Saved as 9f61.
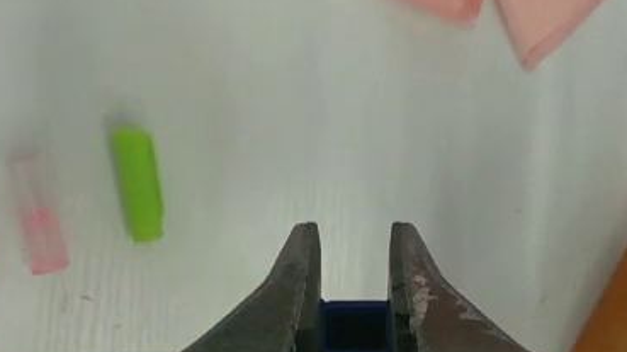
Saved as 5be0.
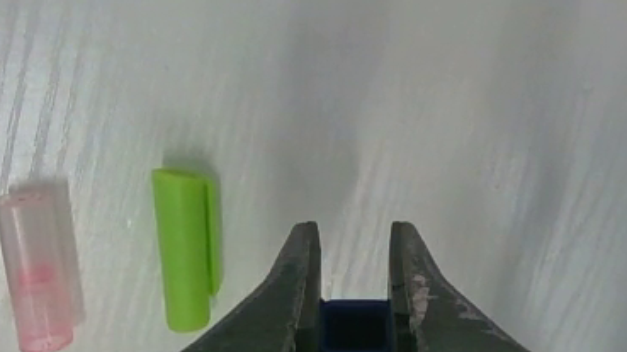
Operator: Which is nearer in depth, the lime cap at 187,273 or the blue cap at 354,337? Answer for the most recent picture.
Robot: It looks like the blue cap is nearer.
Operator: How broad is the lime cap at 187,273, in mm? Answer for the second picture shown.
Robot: Probably around 14 millimetres.
